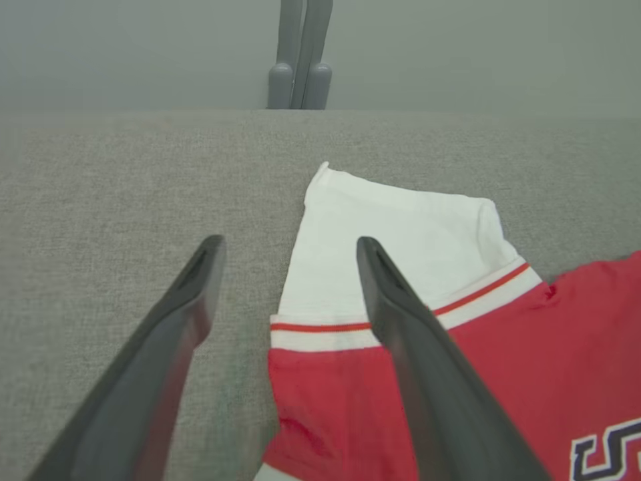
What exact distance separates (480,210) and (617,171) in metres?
0.192

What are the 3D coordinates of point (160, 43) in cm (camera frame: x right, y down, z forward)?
(-23.8, -29.7, 45.0)

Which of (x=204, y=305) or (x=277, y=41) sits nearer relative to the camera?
(x=204, y=305)

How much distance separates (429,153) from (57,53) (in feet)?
1.779

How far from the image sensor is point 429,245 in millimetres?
215

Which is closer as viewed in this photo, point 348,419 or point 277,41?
point 348,419

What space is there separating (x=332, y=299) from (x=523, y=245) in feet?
0.470

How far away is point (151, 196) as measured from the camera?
19.9cm

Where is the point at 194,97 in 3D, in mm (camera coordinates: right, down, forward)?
(-217, -250, 536)

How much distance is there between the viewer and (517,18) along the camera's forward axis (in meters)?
0.550

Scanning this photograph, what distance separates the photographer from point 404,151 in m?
0.272

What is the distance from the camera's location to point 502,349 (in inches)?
7.45

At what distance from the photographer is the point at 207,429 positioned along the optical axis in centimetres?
14.3

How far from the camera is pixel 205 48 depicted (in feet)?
1.552

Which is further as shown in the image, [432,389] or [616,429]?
[616,429]

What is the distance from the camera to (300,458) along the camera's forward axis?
141 mm

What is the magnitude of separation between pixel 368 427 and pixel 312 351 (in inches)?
1.63

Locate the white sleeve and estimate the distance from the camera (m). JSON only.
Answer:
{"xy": [398, 221], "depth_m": 0.223}
